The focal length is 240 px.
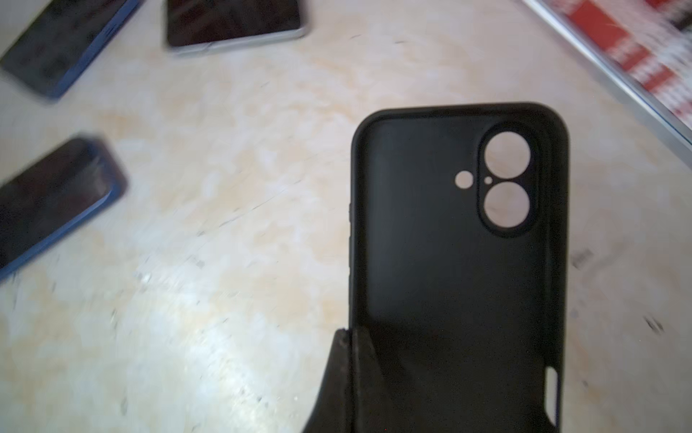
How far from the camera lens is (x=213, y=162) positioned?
9.06 inches

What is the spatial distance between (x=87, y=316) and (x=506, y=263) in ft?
1.026

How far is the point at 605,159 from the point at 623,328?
145mm

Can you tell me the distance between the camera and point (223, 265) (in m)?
0.213

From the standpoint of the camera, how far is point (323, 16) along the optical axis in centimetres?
26.1

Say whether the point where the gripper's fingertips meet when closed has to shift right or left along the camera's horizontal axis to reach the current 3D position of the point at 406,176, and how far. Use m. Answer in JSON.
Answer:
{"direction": "right", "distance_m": 0.025}

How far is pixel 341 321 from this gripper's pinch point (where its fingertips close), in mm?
118

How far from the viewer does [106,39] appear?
0.823ft

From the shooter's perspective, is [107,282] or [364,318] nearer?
[364,318]

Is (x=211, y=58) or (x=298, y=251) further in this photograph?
(x=211, y=58)

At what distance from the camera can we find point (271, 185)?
0.227 m

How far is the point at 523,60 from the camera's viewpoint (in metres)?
0.256

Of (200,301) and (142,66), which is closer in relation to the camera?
(200,301)

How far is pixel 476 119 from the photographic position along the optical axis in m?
0.099

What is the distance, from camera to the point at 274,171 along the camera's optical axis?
229 mm

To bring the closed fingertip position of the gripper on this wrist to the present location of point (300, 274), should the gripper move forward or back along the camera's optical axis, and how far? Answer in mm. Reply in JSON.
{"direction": "forward", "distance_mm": 119}

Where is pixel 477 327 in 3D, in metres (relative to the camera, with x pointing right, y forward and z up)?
(0.053, 0.101, -0.046)

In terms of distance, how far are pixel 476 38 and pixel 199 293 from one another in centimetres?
36.2

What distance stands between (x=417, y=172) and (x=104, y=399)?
0.949ft

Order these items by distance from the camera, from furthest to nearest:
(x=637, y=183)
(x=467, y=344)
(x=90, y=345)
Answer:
(x=637, y=183)
(x=90, y=345)
(x=467, y=344)

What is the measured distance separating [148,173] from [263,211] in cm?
11.6

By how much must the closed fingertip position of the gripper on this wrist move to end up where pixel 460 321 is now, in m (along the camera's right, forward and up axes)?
(0.047, 0.008, 0.007)

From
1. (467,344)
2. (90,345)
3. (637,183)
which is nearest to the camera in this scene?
(467,344)

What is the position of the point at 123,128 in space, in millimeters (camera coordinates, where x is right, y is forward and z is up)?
(-223, 235, 76)

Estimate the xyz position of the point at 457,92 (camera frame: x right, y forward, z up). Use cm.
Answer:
(10.9, 24.7, 11.3)

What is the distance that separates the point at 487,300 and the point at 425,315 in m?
0.026

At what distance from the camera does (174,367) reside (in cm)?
19.8
